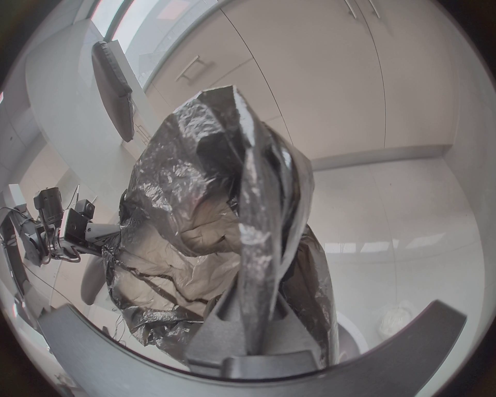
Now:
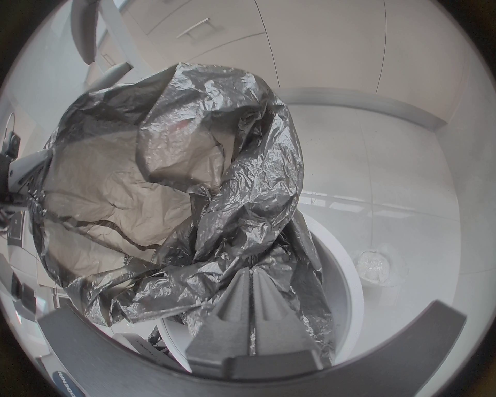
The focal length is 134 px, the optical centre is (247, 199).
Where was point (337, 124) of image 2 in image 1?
[354, 187]
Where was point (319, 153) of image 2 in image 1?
[341, 221]
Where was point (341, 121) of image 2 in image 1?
[357, 183]
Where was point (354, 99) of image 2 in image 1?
[365, 157]
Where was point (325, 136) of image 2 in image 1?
[345, 202]
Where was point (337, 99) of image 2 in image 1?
[350, 161]
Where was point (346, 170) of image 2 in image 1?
[368, 233]
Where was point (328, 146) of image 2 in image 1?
[349, 212]
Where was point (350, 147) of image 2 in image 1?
[369, 208]
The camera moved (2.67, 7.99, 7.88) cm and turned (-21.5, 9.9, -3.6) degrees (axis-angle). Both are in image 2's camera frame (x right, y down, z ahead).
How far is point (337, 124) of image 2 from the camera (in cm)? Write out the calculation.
In image 1: (354, 187)
Lens distortion: too large to triangulate
Depth: about 41.9 cm
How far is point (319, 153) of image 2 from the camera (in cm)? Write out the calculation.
In image 1: (341, 221)
Lens distortion: too large to triangulate
Depth: about 40.0 cm
